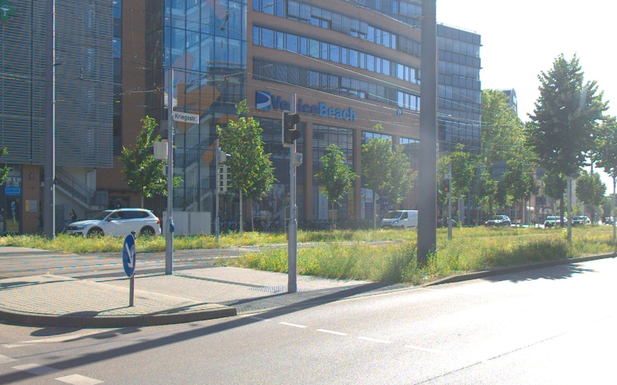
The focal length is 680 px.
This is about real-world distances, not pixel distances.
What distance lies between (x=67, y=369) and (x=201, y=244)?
21995 mm

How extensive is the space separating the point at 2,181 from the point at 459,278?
30.7 meters

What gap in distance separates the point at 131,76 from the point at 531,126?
1607 inches

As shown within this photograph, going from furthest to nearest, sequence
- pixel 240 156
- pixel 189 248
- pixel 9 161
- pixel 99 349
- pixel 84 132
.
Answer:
pixel 84 132 > pixel 9 161 > pixel 240 156 > pixel 189 248 > pixel 99 349

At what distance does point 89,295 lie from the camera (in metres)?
10.5

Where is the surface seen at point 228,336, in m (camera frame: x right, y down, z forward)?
(-0.96, 1.65, 8.11)

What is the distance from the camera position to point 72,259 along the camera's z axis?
21.1 meters

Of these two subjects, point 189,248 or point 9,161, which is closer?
point 189,248

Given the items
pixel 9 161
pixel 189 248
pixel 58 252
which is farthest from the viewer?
pixel 9 161

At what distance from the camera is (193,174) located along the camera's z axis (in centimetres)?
5892

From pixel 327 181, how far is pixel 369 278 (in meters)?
43.9

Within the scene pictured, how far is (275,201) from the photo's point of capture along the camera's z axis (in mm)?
66936

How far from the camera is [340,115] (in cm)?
7281

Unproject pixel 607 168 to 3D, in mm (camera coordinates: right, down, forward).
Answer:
(14591, -1113, 33589)

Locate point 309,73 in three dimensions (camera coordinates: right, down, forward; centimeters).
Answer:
(12, -1156, 6970)

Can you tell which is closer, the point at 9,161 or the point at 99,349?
the point at 99,349

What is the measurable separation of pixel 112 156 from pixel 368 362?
45.9 meters

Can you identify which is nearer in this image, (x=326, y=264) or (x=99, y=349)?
(x=99, y=349)

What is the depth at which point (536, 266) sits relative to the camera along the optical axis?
58.8ft

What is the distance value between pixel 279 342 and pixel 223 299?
3543 mm

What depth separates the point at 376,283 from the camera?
1382 centimetres

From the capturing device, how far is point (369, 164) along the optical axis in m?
42.9

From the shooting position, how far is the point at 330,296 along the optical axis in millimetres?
11734
